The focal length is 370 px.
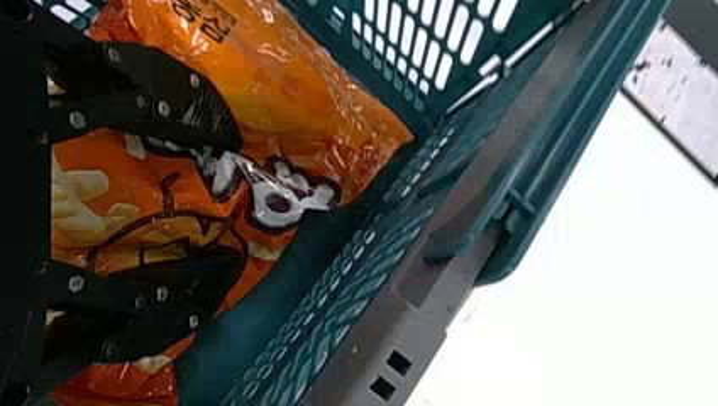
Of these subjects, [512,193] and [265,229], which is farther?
[265,229]

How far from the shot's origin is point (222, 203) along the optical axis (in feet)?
0.59

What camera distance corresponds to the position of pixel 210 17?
164mm

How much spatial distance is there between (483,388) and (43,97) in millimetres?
272

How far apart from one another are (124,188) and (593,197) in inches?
13.10

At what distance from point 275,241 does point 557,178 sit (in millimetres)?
148

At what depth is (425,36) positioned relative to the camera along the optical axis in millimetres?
221

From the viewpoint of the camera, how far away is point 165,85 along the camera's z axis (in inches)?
5.12

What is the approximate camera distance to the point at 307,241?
0.25 meters

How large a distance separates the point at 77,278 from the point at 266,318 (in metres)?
0.15

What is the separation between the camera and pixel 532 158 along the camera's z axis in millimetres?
104

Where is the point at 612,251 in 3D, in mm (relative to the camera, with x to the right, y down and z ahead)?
(207, 41, 298)

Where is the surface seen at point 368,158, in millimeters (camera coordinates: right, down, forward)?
(5, -24, 208)

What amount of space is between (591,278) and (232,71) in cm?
29.6

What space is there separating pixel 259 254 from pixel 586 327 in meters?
0.25

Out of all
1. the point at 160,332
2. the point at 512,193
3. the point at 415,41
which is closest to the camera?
the point at 512,193

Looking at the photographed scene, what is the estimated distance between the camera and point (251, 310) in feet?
0.78

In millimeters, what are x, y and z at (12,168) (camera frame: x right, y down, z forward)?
(-69, -7, 73)

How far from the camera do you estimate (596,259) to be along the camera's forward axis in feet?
0.96

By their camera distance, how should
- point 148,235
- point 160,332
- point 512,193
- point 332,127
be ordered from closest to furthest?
point 512,193
point 160,332
point 148,235
point 332,127

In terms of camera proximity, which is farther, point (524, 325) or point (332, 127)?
point (524, 325)

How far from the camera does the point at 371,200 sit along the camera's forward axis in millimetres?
260

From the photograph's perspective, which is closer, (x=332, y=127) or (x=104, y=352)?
(x=104, y=352)
